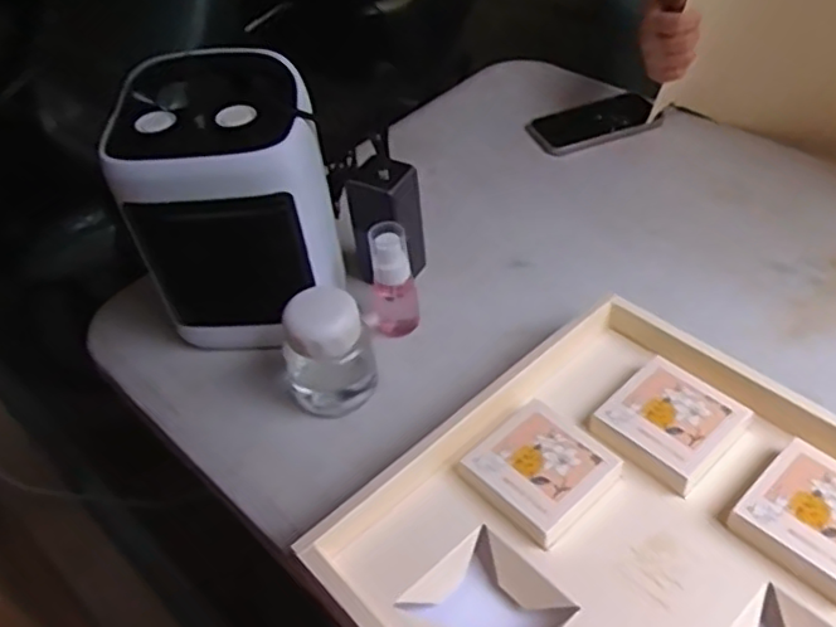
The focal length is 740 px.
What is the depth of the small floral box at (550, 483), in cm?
54.1
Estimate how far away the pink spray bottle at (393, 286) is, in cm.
68.8
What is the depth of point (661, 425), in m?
0.550
